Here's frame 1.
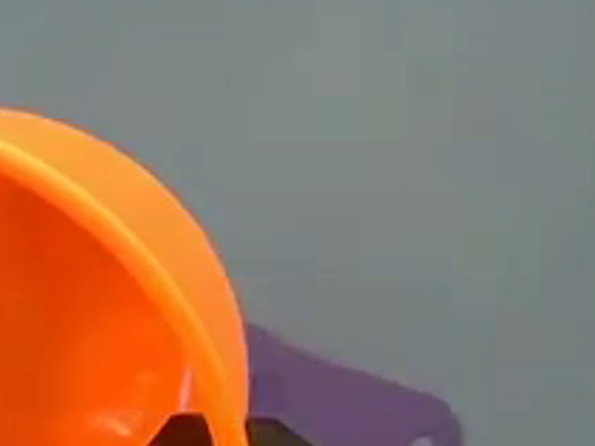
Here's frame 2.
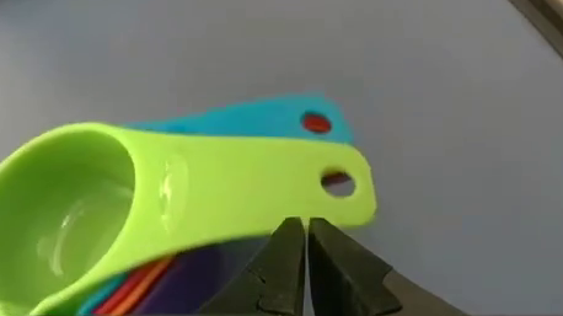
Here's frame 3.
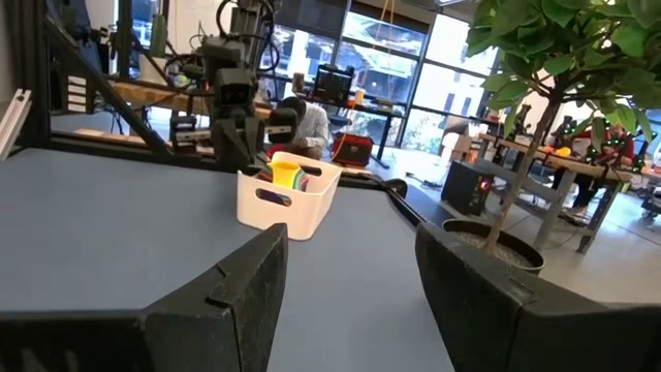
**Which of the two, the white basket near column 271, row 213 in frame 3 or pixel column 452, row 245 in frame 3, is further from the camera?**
white basket near column 271, row 213 in frame 3

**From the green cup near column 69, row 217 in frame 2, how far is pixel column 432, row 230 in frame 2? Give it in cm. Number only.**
14.1

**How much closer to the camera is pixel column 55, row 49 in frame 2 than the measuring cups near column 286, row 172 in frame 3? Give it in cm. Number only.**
26.5

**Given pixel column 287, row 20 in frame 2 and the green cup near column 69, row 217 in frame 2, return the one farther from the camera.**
pixel column 287, row 20 in frame 2

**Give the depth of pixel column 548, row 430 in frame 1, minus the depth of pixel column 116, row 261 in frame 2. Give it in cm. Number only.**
14.8

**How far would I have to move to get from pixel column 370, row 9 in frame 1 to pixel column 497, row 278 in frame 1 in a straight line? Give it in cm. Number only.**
8.9

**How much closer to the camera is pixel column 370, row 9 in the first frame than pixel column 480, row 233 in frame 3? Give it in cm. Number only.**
16.6

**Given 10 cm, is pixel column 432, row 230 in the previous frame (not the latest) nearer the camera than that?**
nope

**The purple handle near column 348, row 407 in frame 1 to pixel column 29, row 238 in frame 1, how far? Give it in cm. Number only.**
12.7

